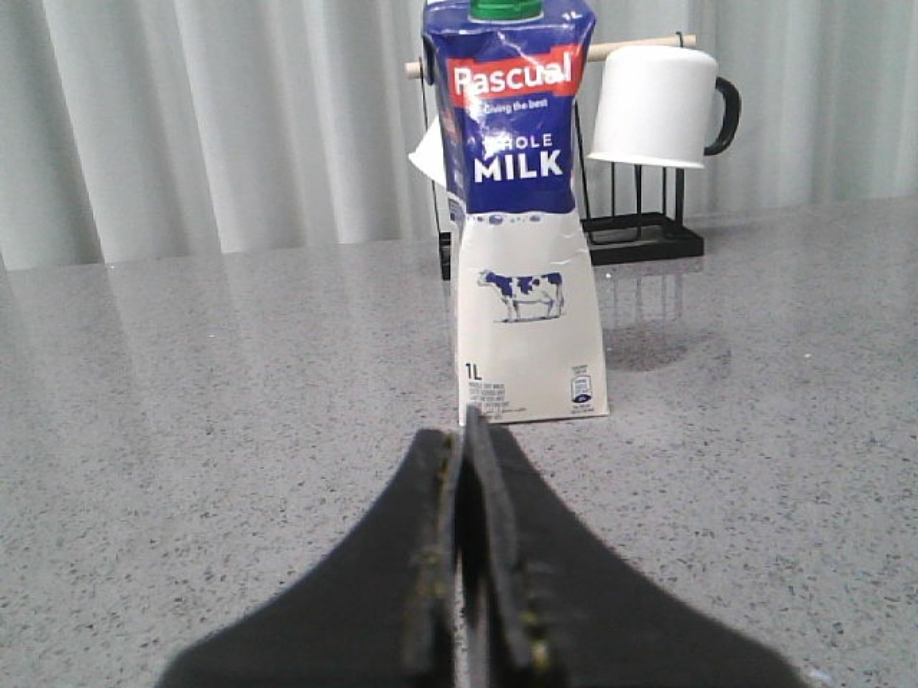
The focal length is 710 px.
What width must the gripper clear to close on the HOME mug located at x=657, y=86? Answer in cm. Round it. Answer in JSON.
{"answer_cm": 9}
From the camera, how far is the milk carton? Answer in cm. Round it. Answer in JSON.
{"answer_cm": 29}
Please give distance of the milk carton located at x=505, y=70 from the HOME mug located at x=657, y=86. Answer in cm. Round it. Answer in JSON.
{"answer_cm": 29}
